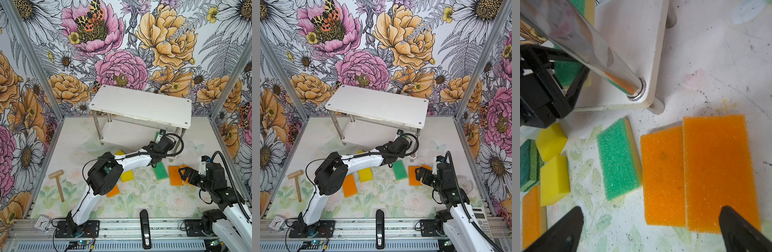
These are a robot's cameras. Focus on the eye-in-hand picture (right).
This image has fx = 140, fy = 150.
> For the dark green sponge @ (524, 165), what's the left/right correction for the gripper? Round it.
I'd say 32 centimetres to the left.
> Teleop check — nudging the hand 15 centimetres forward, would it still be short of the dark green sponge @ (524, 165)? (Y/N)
Y
